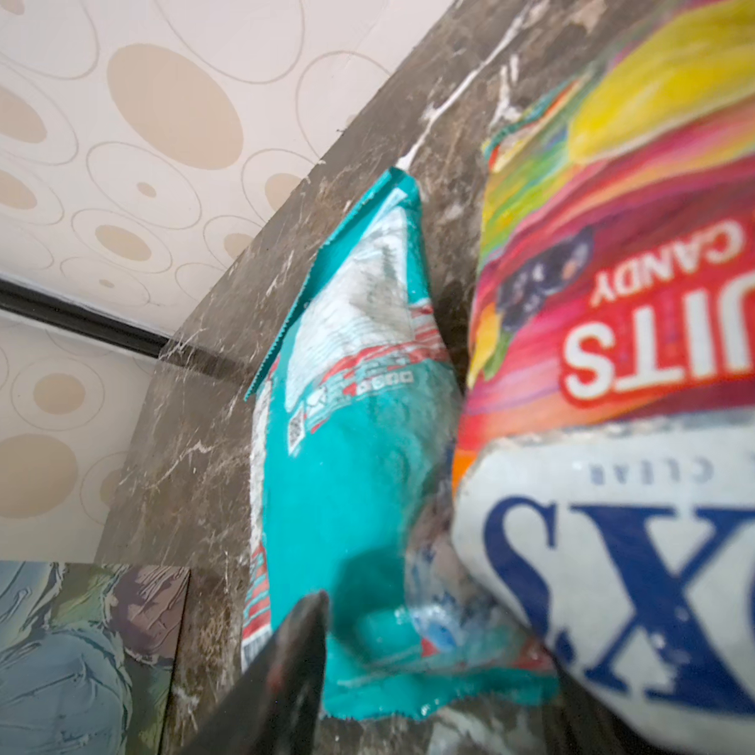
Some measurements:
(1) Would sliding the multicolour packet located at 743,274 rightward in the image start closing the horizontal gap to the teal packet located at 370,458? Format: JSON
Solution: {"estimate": "no"}
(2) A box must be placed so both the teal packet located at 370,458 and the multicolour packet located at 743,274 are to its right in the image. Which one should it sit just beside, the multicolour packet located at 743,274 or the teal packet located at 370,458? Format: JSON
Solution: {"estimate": "the teal packet"}
